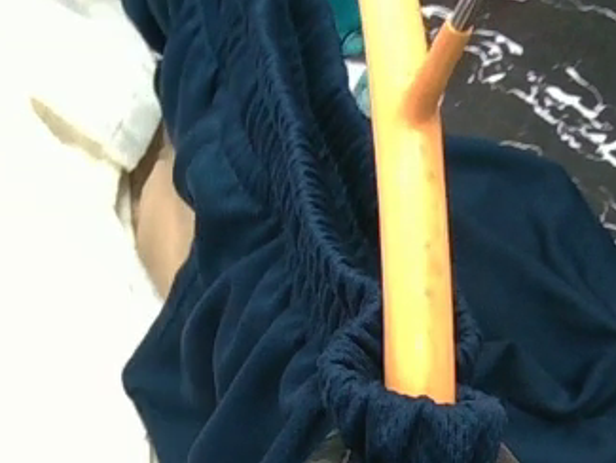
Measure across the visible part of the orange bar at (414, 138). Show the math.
Actual size ≈ 1.1 cm
Edge pixels: (377, 142), (441, 136)
Apparent size = √((441 − 377)² + (142 − 136)²) = 64 px
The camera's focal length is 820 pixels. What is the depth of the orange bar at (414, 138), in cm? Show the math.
Distance from the camera = focal length × actual size ÷ apparent size = 820 × 1.1 ÷ 64 = 14.1 cm
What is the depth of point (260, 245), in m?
0.192
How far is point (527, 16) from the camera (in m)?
0.574
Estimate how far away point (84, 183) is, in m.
0.395
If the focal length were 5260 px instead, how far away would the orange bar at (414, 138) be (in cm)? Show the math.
Distance from the camera = focal length × actual size ÷ apparent size = 5260 × 1.1 ÷ 64 = 90.4 cm
